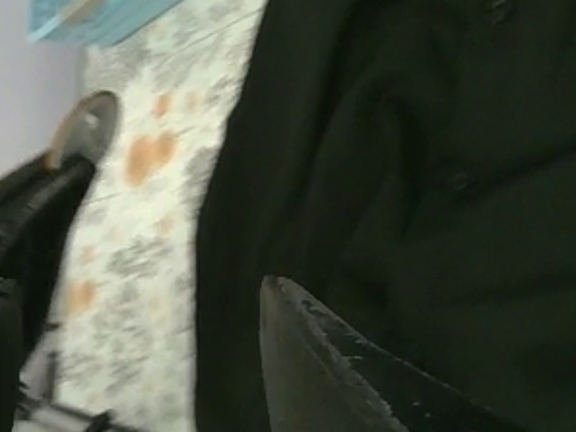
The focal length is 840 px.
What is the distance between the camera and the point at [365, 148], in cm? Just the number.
48.2

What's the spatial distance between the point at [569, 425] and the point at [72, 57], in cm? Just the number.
69.3

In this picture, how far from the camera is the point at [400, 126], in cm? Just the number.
47.1

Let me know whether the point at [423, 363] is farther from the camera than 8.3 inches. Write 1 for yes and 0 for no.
1

